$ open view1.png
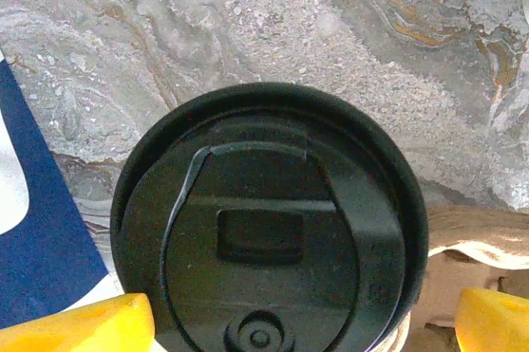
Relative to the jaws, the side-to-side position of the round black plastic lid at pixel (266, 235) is 0.9 cm to the left.
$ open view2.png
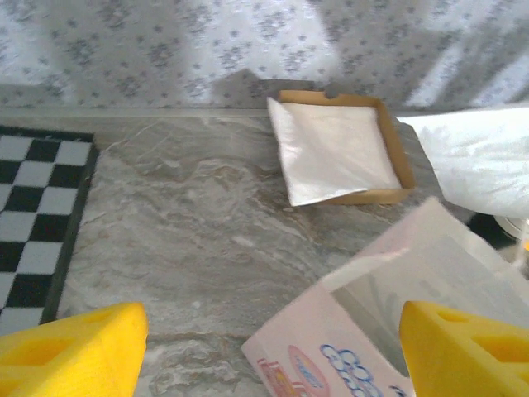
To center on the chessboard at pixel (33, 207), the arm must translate left.
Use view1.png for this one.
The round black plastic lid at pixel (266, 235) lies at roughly 8.7 cm from the camera.
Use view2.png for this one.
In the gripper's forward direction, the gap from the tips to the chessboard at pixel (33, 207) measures 30.1 cm.
